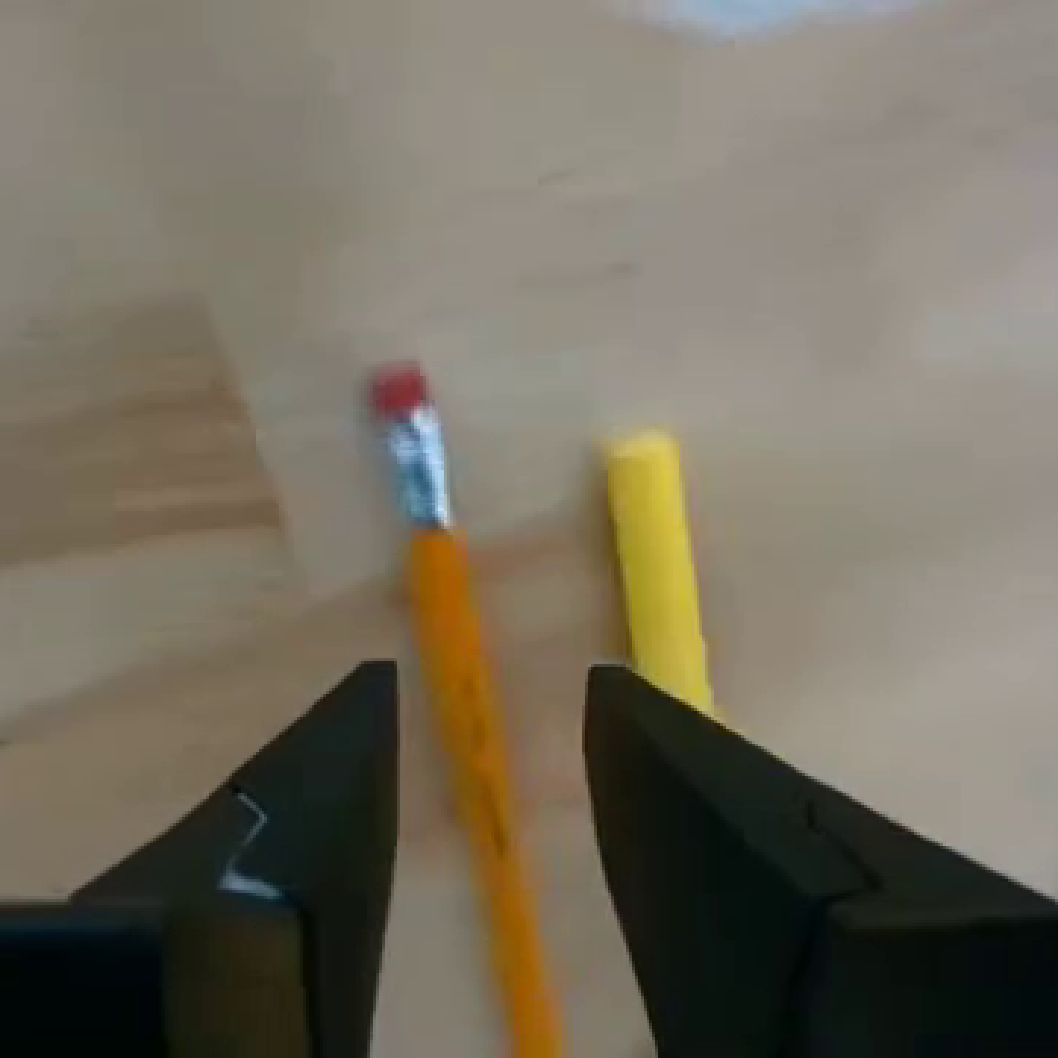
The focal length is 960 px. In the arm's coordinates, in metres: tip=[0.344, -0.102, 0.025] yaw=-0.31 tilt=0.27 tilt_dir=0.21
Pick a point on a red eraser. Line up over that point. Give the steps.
Red eraser: at (398, 389)
Going straight down, the gripper lands at: (446, 651)
Offset right in the picture ≈ -0.006 m
Offset up in the picture ≈ 0.035 m
Picture right, in the arm's axes = (cos(yaw), sin(yaw)) = (cos(-0.31), sin(-0.31)) = (0.952, -0.305)
Picture up, in the arm's axes = (-sin(yaw), cos(yaw)) = (0.305, 0.952)
Move = offset right × picture right + offset up × picture up = -0.006 × (0.952, -0.305) + 0.035 × (0.305, 0.952) = (0.005, 0.035) m
New position = tip + move = (0.344, -0.102) + (0.005, 0.035) = (0.349, -0.067) m
Length of the move = √(0.005² + 0.035²) = 0.035 m
Lined up before moving (within 0.02 m)? 0.035 ≥ 0.02, so no
